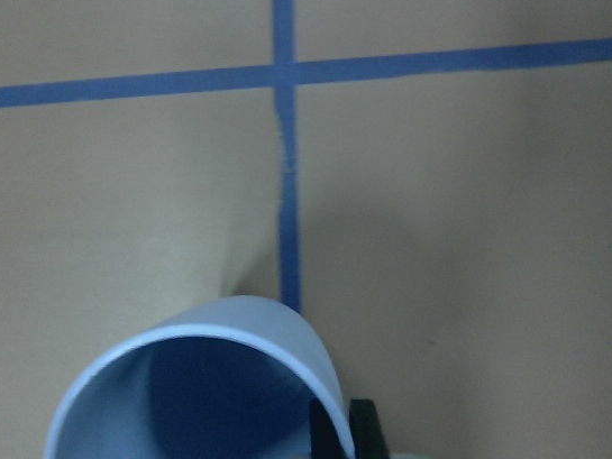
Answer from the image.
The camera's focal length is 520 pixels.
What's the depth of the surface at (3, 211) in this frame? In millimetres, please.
251 millimetres
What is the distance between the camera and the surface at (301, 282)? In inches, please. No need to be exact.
9 inches
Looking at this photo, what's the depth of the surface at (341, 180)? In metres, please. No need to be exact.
0.23 metres
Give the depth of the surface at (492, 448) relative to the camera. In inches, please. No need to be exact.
9 inches
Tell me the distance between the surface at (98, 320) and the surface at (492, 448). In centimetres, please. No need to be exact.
19 centimetres
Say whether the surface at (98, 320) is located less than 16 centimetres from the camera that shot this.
no
